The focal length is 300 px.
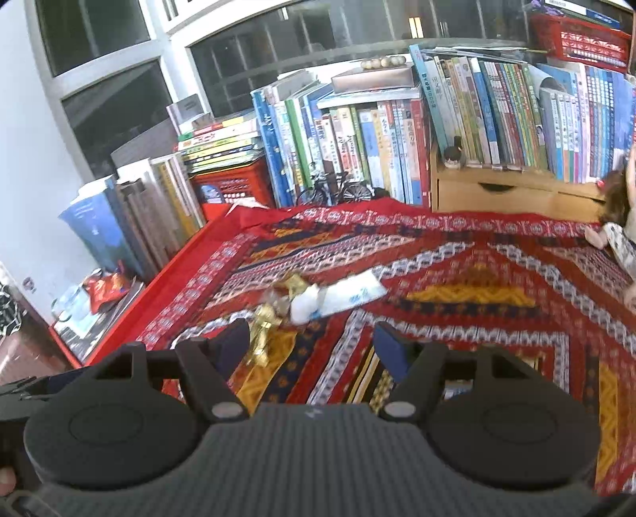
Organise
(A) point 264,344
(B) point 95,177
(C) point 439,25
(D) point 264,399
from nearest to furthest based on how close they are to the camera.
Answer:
1. (D) point 264,399
2. (A) point 264,344
3. (C) point 439,25
4. (B) point 95,177

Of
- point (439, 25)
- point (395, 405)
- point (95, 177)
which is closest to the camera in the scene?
point (395, 405)

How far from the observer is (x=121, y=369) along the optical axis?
6.8 centimetres

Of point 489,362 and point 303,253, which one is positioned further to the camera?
point 303,253

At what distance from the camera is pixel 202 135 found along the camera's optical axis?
2.164ft

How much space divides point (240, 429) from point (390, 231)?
53.3cm

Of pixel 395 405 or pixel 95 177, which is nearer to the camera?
pixel 395 405

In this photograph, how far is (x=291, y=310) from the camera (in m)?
0.434

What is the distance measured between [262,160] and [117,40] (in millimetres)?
672

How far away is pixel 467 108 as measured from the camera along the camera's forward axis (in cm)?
46.0

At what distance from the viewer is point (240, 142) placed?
62.0 centimetres

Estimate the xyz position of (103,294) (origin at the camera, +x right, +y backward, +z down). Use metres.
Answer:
(-0.442, -0.498, 0.083)

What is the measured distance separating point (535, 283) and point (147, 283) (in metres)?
0.738

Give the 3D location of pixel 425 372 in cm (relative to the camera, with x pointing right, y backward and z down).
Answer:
(2.9, -7.1, 3.2)

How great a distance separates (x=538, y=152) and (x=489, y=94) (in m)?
0.152

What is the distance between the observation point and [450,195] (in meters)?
0.525

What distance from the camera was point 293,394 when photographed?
0.342 meters

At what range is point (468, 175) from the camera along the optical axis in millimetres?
495

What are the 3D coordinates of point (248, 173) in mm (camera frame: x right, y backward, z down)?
(-154, -654, -185)

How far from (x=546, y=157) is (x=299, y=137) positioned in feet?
1.716

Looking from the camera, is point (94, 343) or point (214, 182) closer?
point (94, 343)

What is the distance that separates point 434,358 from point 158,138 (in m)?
0.968

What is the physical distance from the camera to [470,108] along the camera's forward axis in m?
0.457
